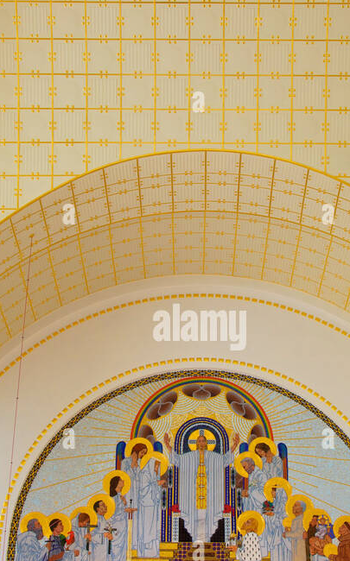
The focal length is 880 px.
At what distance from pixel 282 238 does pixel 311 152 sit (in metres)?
2.49

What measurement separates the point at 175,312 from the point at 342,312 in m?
2.83

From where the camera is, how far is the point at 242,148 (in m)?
11.7

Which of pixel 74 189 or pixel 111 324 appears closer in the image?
pixel 74 189

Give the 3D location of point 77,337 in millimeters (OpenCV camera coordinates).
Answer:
(-1633, 970, 14794)

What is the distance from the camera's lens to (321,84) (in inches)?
457

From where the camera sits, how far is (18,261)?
13193 millimetres

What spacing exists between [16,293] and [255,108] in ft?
15.8

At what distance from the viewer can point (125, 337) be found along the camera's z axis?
14.8m

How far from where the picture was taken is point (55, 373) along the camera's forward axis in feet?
47.5

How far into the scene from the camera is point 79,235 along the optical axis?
13459mm

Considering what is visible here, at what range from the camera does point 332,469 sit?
538 inches

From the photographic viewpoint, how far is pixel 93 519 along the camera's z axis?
13412 millimetres

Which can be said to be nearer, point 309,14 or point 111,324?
point 309,14

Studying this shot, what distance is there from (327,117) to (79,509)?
6878 millimetres

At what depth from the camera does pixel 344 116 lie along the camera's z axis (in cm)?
1167

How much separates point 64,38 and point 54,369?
5.41m

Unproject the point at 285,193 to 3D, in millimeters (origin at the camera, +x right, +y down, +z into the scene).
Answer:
(1593, -1236, 12834)

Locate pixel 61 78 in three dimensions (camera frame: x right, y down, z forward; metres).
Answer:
(-1.45, -2.57, 11.72)

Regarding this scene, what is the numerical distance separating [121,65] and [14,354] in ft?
17.5
